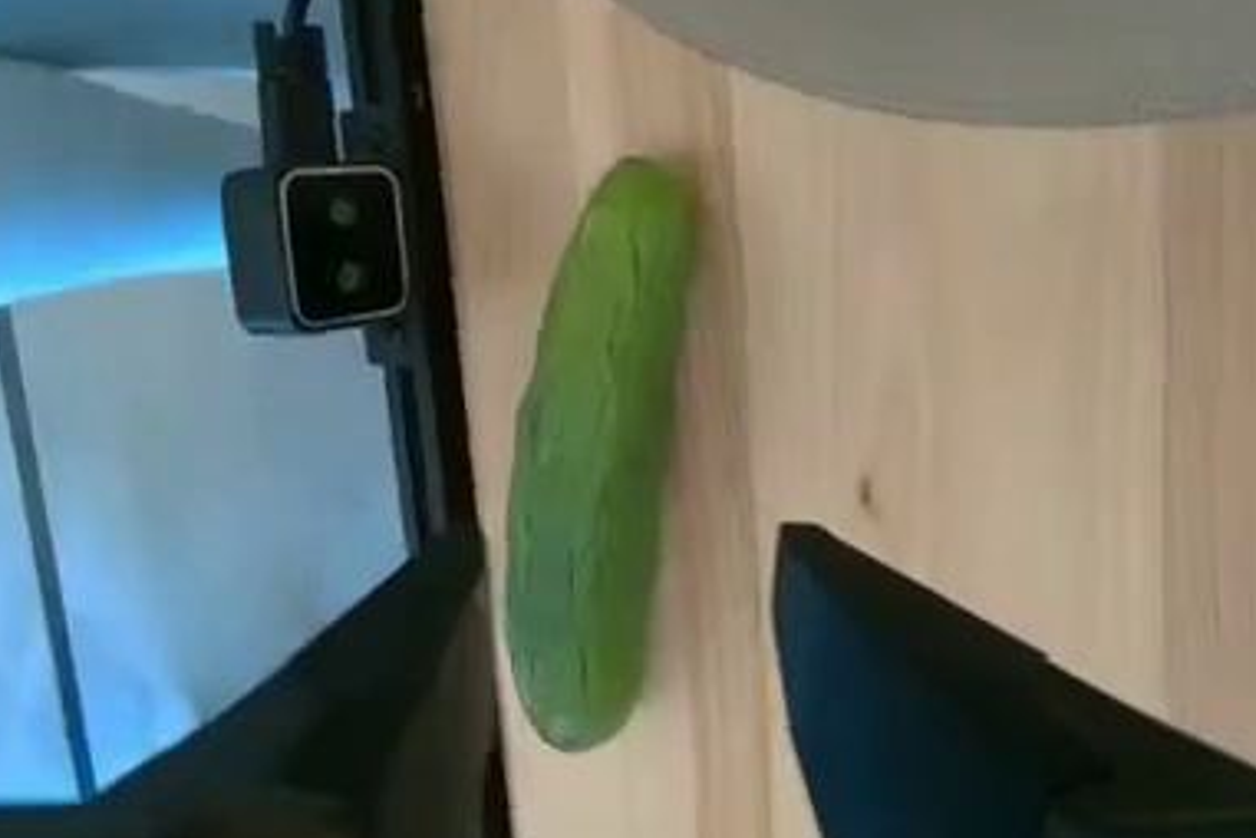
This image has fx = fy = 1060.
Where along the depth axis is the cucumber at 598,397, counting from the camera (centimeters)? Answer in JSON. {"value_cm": 26.3}
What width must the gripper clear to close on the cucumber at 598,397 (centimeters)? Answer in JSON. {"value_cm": 3.9}
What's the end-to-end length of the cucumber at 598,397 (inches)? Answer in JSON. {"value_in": 6.3}
